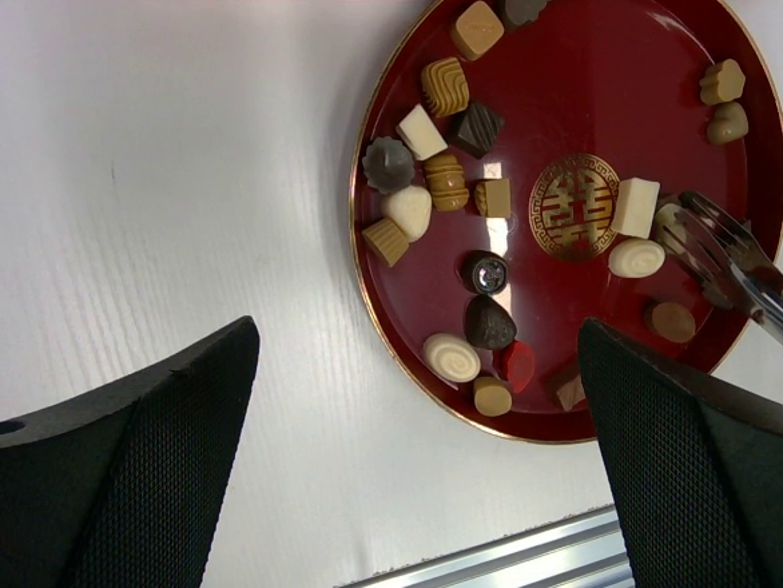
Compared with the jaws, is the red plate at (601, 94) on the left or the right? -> right
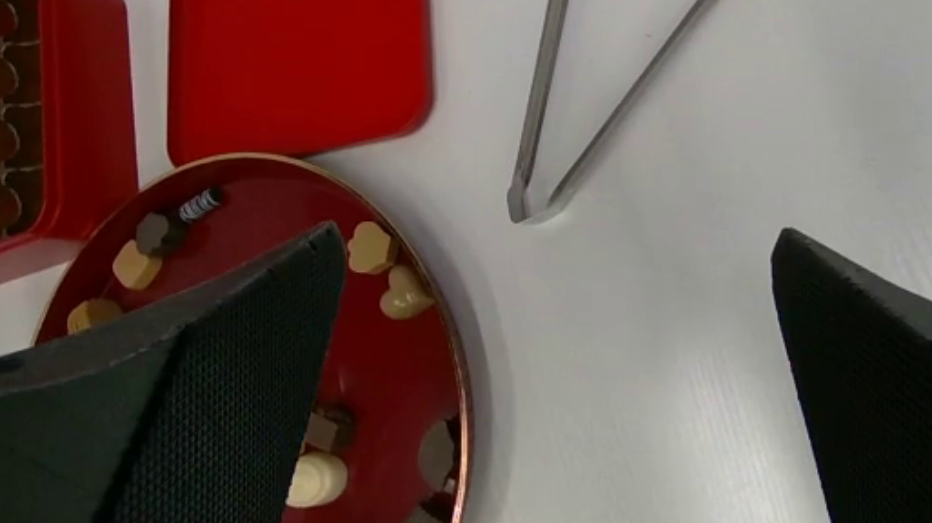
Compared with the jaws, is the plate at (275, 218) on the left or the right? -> left
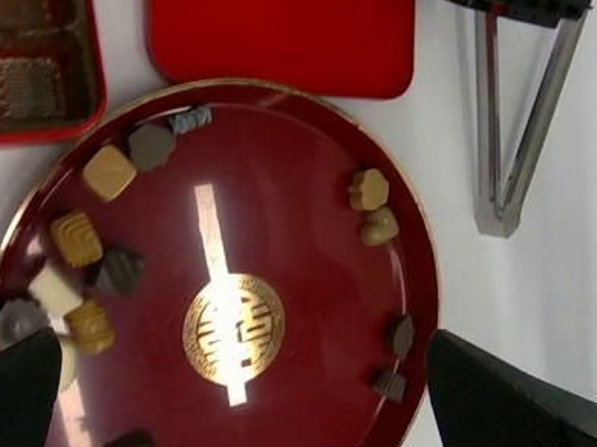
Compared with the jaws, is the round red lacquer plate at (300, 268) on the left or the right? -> right
